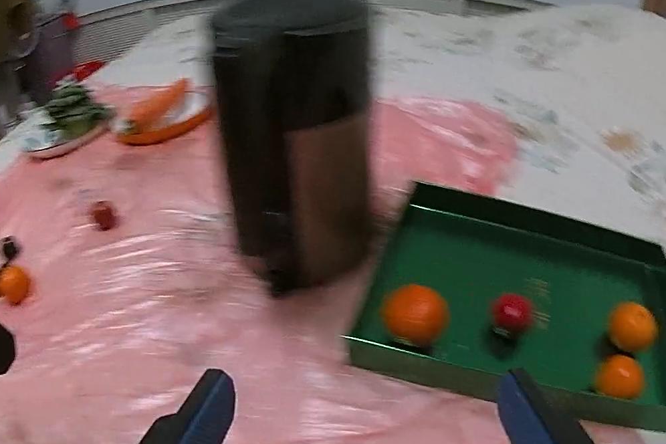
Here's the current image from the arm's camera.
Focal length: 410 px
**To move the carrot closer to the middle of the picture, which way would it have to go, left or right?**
right

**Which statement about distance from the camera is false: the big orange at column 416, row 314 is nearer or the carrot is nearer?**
the carrot is nearer

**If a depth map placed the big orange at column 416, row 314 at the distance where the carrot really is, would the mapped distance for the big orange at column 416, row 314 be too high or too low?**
too high

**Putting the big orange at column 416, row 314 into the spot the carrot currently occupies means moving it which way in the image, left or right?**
left

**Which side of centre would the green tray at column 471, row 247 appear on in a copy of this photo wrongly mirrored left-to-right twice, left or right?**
right

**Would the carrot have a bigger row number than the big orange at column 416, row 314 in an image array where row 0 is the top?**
no

